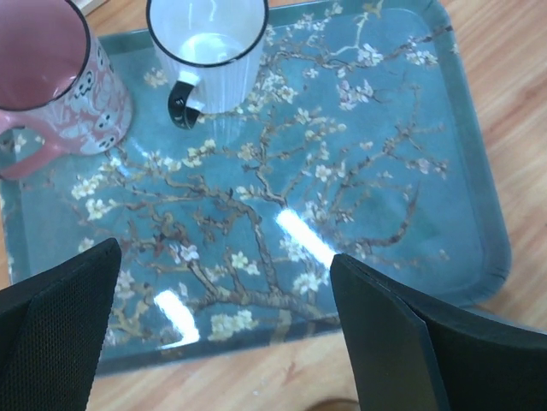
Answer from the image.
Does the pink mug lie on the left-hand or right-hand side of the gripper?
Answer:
left
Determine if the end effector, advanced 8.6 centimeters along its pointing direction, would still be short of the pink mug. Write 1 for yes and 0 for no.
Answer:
1
